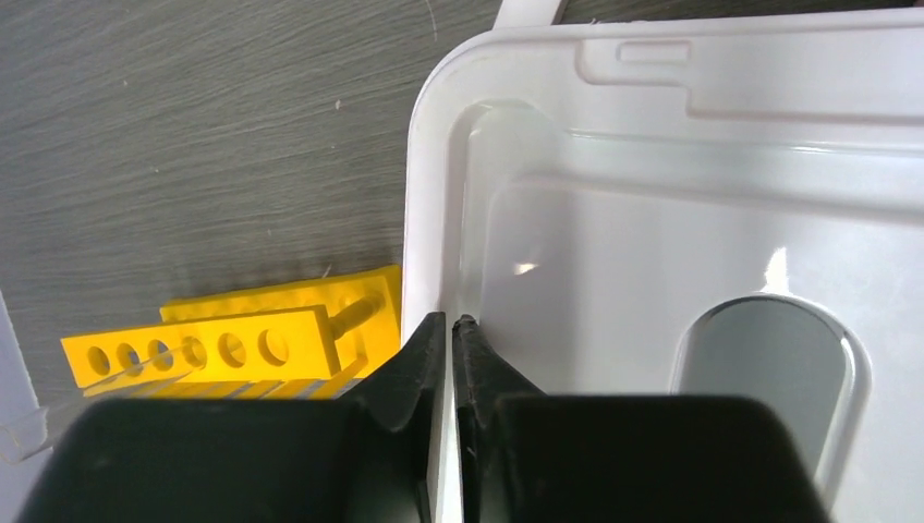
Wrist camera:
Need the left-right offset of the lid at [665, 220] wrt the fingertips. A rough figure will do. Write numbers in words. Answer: right two inches
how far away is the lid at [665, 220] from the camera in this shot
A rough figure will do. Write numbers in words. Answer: five inches
